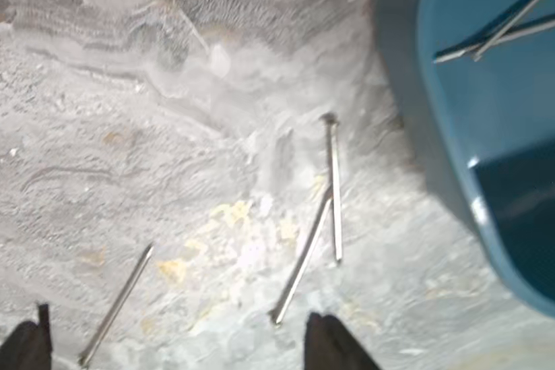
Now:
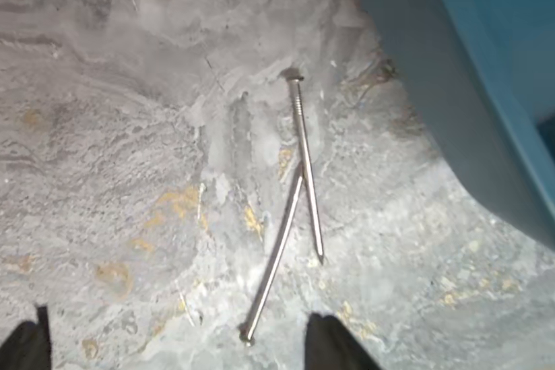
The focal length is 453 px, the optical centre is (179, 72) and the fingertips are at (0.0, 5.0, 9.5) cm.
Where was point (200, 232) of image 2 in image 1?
[245, 238]
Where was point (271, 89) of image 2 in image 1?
[312, 128]
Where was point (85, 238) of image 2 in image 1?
[150, 239]
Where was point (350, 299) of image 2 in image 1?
[357, 293]
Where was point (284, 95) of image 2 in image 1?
[322, 134]
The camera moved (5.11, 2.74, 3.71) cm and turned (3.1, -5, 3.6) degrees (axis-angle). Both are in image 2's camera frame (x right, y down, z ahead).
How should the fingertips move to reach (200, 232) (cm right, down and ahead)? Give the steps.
Match in image 1: (245, 238)
Lens distortion: small
With the camera's turn undone = (245, 238) rotated by (-3.1, 5, -3.6) degrees = (299, 264)
Shift in x = 299 − 200 = 99 px
Pixels from centre = 299 − 179 = 120 px
Depth = (focal length × move right − pixels from centre × move ahead) ÷ shift = (453 × 5.11 − 120 × 3.71) ÷ 99 = (2314.83 − 445.2) ÷ 99 = 1869.63 ÷ 99 = 18.9 cm
Right of the camera ≈ 0.9 cm
Down from the camera ≈ 6.2 cm
Offset = (right, down, depth) − fingertips = (0.9, 6.2, 18.9) − (0.0, 5.0, 9.5) = (0.9, 1.2, 9.4) cm
Would closing now pinch that exact spot? no
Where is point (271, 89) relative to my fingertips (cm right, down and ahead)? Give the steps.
Match in image 1: (312, 128)
Lens distortion: small
With the camera's turn undone = (312, 128) rotated by (-3.1, 5, -3.6) degrees = (362, 145)
Shift in x = 362 − 271 = 91 px
Pixels from centre = 362 − 179 = 183 px
Depth = (focal length × move right − pixels from centre × move ahead) ÷ shift = (453 × 5.11 − 183 × 3.71) ÷ 91 = (2314.83 − 678.93) ÷ 91 = 1635.9 ÷ 91 = 18.0 cm
Right of the camera = (x − centre x) × depth ÷ focal length = (271 − 179) × 18.0 ÷ 453 = 3.7 cm
Down from the camera = (y − centre y) × depth ÷ focal length = (89 − 72) × 18.0 ÷ 453 = 0.7 cm
Offset = (right, down, depth) − fingertips = (3.7, 0.7, 18.0) − (0.0, 5.0, 9.5) = (3.7, -4.3, 8.5) cm
Would closing now pinch that exact spot? no
